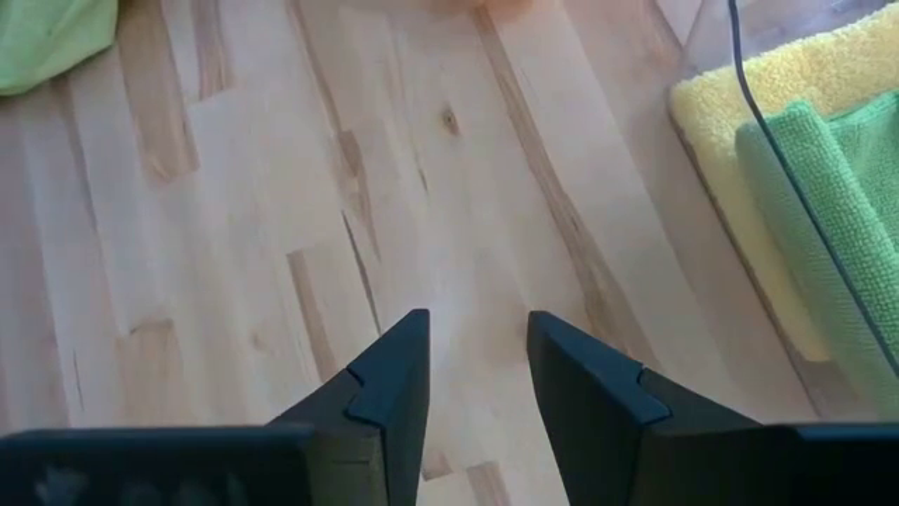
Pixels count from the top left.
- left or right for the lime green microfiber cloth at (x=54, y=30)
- left
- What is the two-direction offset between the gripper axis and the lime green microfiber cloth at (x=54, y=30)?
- left 28.8 cm; up 8.9 cm
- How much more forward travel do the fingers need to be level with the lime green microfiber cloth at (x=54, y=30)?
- around 25.7 cm
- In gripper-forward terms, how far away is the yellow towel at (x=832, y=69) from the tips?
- around 15.4 cm
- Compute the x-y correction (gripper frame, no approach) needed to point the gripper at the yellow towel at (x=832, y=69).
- right 18.7 cm; up 6.1 cm
